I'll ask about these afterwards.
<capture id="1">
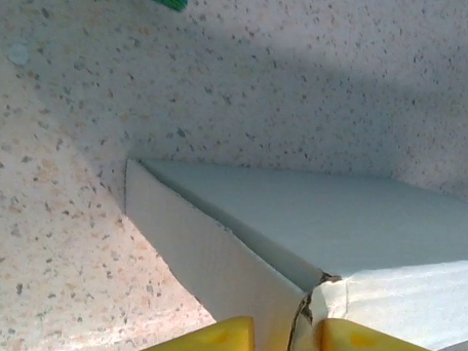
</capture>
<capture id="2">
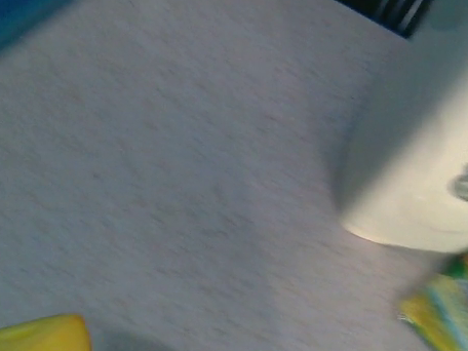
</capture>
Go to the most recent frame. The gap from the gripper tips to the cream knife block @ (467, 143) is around 17 centimeters.
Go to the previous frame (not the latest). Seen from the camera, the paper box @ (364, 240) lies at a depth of 13 centimeters.
